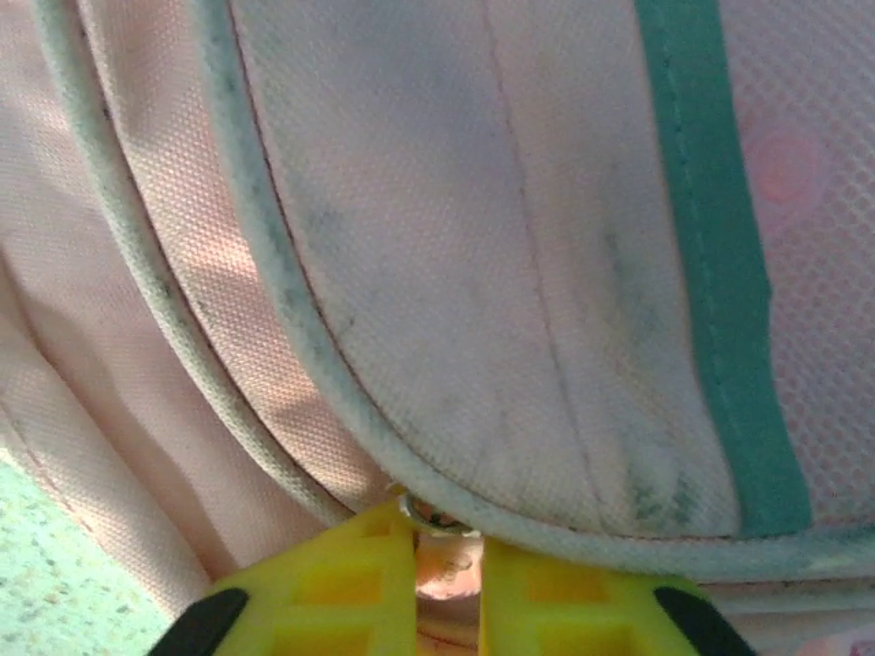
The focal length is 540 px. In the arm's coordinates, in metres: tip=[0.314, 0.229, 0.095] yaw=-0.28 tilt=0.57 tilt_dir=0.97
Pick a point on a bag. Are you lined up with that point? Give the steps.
Bag: pixel (524, 260)
Going straight down, the gripper lands at: (447, 532)
Gap right in the picture ≈ 0.006 m
Gap up in the picture ≈ 0.043 m
Picture right, in the arm's axes = (cos(yaw), sin(yaw)) = (cos(-0.28), sin(-0.28)) = (0.961, -0.276)
Picture up, in the arm's axes = (-sin(yaw), cos(yaw)) = (0.276, 0.961)
Move = gap right × picture right + gap up × picture up = 0.006 × (0.961, -0.276) + 0.043 × (0.276, 0.961) = (0.018, 0.040) m
Target = tip + move = (0.314, 0.229) + (0.018, 0.040) = (0.332, 0.269) m
Length of the move = √(0.018² + 0.040²) = 0.044 m
Lined up (within 0.02 m)? 0.044 ≥ 0.02, so no
